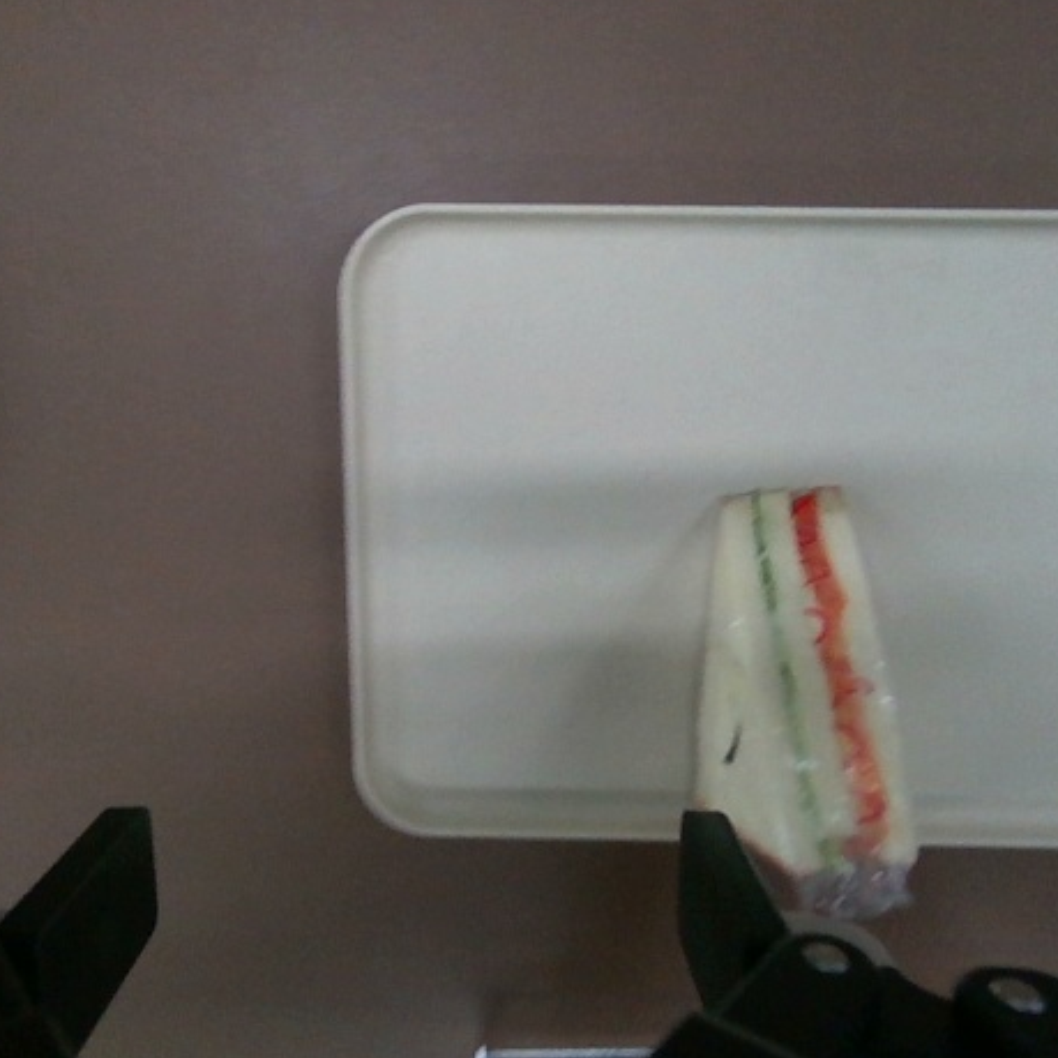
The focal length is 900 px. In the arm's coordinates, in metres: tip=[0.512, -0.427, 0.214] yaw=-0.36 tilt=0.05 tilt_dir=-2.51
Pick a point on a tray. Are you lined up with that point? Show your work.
Tray: pixel (531, 432)
Spot straight below the gripper: (473, 552)
Offset right in the picture: about 0.024 m
Offset up in the picture: about 0.051 m
Picture right, in the arm's axes = (cos(yaw), sin(yaw)) = (cos(-0.36), sin(-0.36)) = (0.936, -0.352)
Picture up, in the arm's axes = (-sin(yaw), cos(yaw)) = (0.352, 0.936)
Move = offset right * picture right + offset up * picture up = 0.024 * (0.936, -0.352) + 0.051 * (0.352, 0.936) = (0.040, 0.039) m
Target = tip + move = (0.512, -0.427) + (0.040, 0.039) = (0.552, -0.388) m
Length of the move = sqrt(0.040^2 + 0.039^2) = 0.056 m
Lined up (within 0.02 m)? 0.056 >= 0.02, so no
